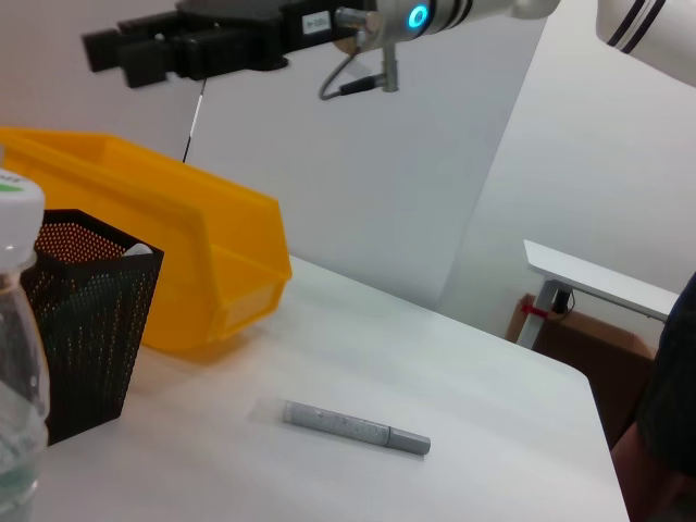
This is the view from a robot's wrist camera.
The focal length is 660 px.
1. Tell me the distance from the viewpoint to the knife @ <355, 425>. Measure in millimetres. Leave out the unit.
477
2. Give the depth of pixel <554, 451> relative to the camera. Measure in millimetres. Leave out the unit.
565
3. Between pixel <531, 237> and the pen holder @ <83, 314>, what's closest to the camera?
pen holder @ <83, 314>
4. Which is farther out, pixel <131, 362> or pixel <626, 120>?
pixel <626, 120>
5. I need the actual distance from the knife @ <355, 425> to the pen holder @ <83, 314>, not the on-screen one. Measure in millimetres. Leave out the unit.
216
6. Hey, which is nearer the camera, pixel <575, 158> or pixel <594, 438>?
pixel <594, 438>
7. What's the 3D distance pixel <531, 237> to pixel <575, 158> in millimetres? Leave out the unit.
342
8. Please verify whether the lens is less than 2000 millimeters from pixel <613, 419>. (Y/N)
N
